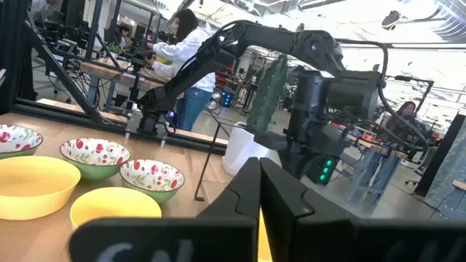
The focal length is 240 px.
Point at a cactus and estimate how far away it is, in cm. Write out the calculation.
Pixel: (269, 92)
Opposite edges: (258, 88), (279, 97)
Span in pixels = sqrt((279 - 258)^2 + (97 - 88)^2) = 23 px
True span ≈ 6.2 cm
Depth = focal length * true span / span in pixels = 240 * 6.2 / 23 = 64.7 cm
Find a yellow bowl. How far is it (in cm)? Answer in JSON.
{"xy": [109, 202], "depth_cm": 36.8}
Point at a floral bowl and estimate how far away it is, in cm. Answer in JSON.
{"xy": [151, 177], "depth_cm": 48.4}
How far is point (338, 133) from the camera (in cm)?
41.0
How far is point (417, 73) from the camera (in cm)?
389.6
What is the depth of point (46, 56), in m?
0.584
